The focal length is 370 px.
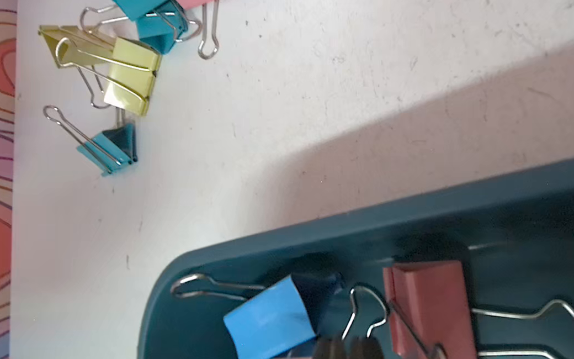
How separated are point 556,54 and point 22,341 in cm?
60.2

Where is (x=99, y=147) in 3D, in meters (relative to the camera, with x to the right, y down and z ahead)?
(-0.149, -0.027, 0.339)

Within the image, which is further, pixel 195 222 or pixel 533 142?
pixel 195 222

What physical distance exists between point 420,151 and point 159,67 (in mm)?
238

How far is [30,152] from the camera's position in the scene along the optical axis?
1.767 feet

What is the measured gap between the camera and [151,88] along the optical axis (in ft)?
1.056

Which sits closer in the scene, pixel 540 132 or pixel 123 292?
pixel 540 132

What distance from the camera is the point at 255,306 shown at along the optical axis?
18.2cm

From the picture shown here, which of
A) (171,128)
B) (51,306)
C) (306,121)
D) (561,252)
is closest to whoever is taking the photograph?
(561,252)

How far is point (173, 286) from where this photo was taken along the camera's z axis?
174 mm

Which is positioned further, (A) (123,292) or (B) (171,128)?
(A) (123,292)

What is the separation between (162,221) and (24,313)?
0.329 metres

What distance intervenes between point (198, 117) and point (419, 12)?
0.170m

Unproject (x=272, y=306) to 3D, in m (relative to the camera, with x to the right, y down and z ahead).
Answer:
(-0.005, 0.052, 0.176)

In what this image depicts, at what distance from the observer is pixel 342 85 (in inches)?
7.17

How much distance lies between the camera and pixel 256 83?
0.752 ft

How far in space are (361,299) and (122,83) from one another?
253 millimetres

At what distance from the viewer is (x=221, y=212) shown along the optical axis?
0.819 ft

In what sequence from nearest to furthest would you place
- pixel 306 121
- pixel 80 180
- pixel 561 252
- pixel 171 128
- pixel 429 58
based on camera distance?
pixel 561 252
pixel 429 58
pixel 306 121
pixel 171 128
pixel 80 180

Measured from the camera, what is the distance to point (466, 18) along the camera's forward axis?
0.137m

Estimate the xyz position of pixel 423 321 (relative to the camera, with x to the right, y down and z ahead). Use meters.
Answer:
(0.049, 0.047, 0.129)

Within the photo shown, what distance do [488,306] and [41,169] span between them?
1.725 ft

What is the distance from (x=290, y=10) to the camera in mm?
210
